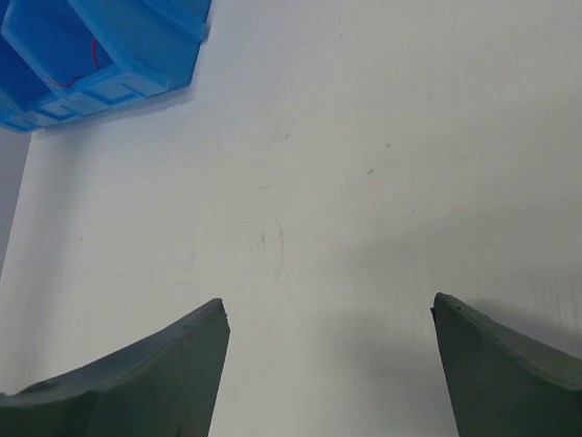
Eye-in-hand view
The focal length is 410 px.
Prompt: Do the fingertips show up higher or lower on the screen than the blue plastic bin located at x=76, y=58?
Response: Lower

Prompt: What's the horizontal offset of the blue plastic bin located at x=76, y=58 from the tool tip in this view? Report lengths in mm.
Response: Left by 258 millimeters

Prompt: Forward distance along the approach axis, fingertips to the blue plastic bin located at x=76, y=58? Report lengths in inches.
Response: 13 inches

